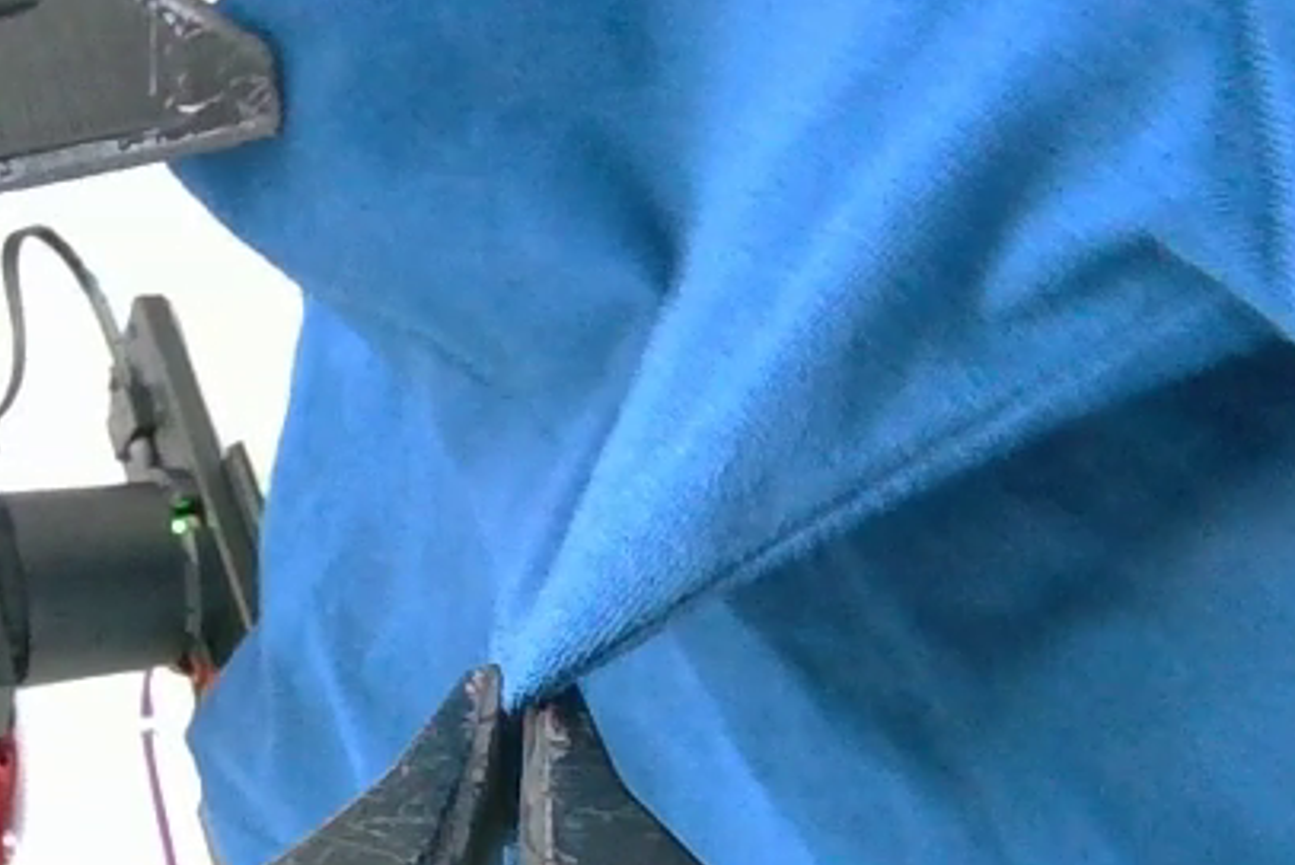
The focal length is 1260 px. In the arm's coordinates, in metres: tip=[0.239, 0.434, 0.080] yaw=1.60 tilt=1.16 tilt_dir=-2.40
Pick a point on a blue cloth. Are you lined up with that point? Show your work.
Blue cloth: at (926, 260)
Spot straight below the gripper: (866, 645)
Gap right in the picture: about 0.035 m
Gap up in the picture: about 0.049 m
Picture right, in the arm's axes = (cos(yaw), sin(yaw)) = (cos(1.60), sin(1.60)) = (-0.029, 1.000)
Picture up, in the arm's axes = (-sin(yaw), cos(yaw)) = (-1.000, -0.029)
Move = gap right * picture right + gap up * picture up = 0.035 * (-0.029, 1.000) + 0.049 * (-1.000, -0.029) = (-0.050, 0.034) m
New position = tip + move = (0.239, 0.434) + (-0.050, 0.034) = (0.189, 0.468) m
Distance to move = sqrt((-0.050)^2 + 0.034^2) = 0.060 m
Lined up (within 0.02 m)? 0.060 >= 0.02, so no
